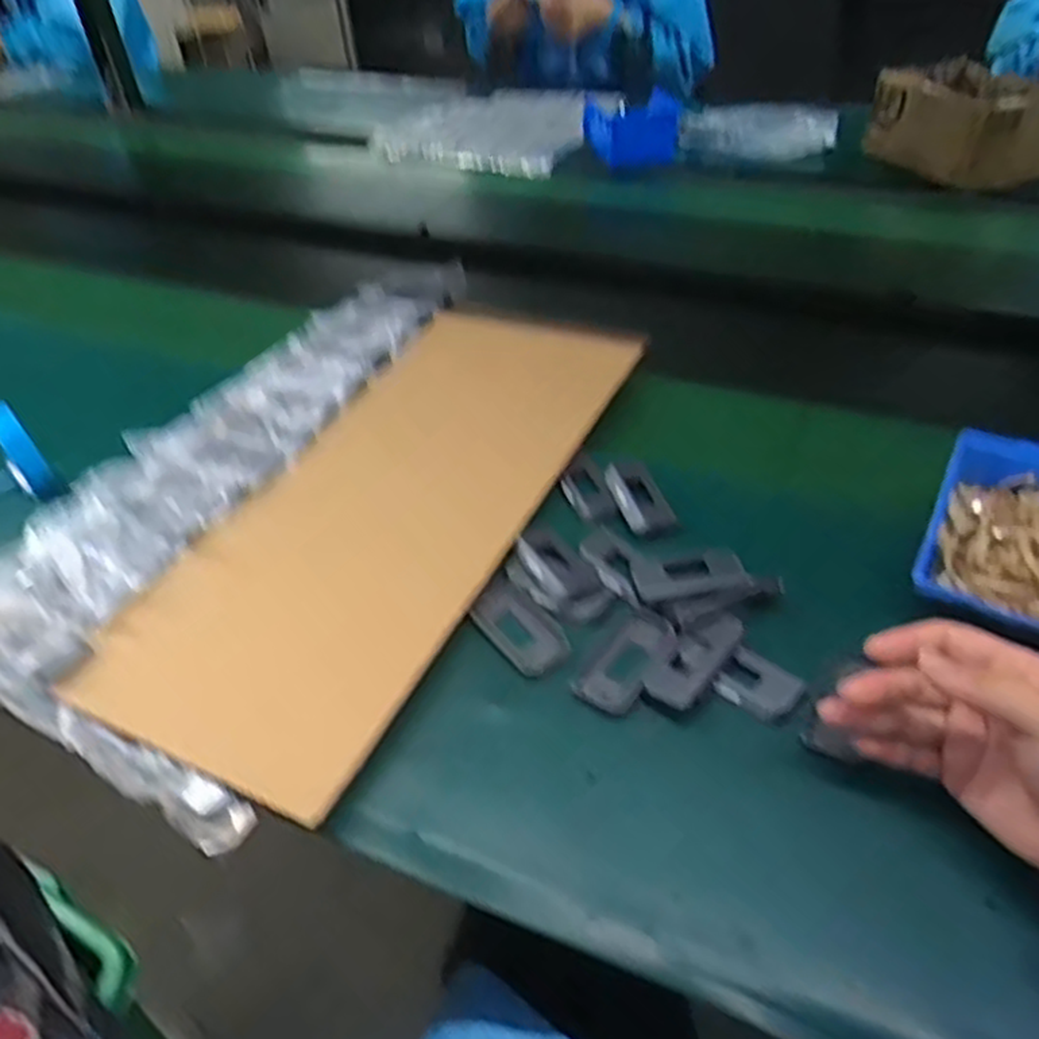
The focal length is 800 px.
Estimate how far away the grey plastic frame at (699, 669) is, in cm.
49.9
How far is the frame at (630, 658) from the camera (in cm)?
50.3
